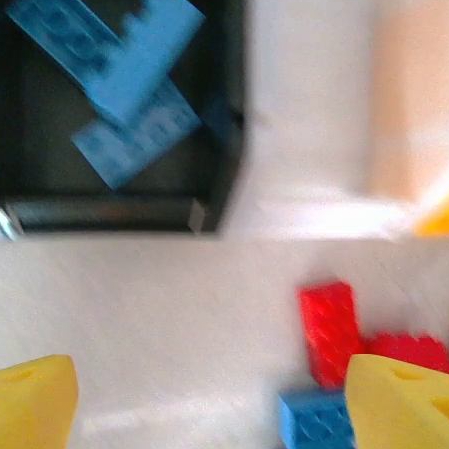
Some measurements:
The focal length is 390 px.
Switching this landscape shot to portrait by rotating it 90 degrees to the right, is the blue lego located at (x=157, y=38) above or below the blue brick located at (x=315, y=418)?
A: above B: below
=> A
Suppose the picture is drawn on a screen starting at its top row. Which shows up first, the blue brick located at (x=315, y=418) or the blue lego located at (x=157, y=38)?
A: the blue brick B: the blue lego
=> B
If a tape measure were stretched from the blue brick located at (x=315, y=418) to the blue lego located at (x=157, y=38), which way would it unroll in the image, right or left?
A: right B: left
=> B
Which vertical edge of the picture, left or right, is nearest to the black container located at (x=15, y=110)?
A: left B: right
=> A
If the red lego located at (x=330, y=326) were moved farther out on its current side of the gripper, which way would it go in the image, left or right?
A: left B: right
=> B
